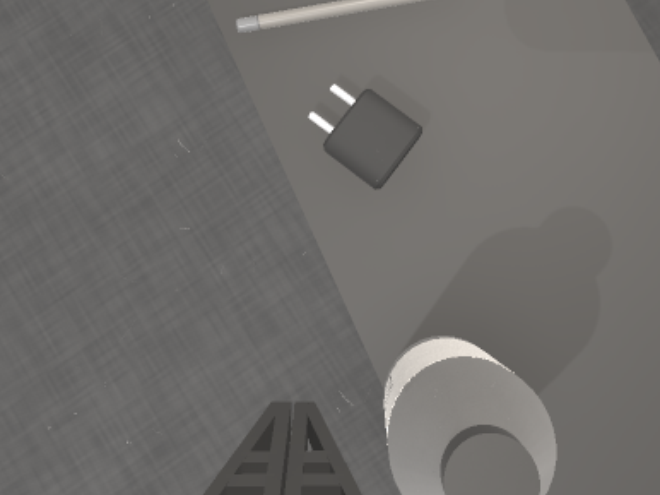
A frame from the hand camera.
<question>Looking at the wrist feed, should the fingers be moved up or down to point at the bottle?</question>
<answer>Down</answer>
<question>Looking at the image, is the plug situated on the gripper's left or right?</question>
<answer>Right</answer>
<question>Give the two-axis move, ignoring depth, that centers the gripper on the pen. A rough figure will do.</question>
<answer>1cm right, then 2cm up</answer>
<question>what sideways move puts the gripper in line with the bottle? A rough figure will do.</question>
<answer>5cm right</answer>
<question>How far must I push the gripper forward so the fingertips line up with the bottle? A rough figure will do.</question>
<answer>Around 8cm</answer>
